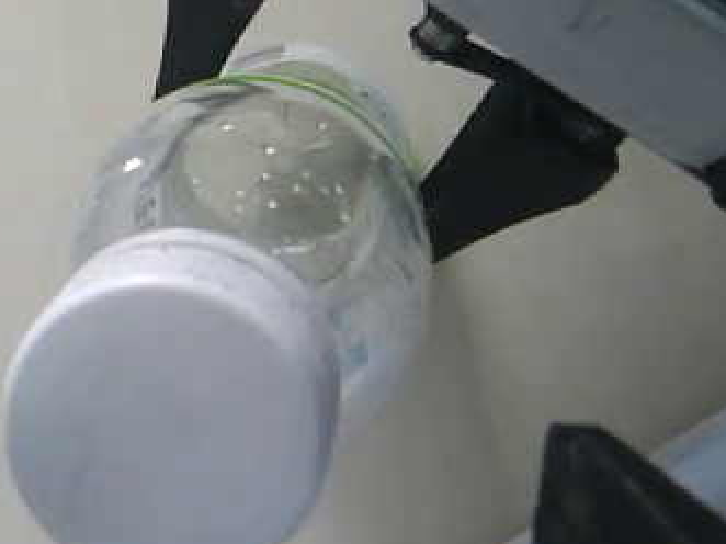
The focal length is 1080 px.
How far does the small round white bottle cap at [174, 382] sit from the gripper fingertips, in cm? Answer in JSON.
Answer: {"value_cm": 1.6}
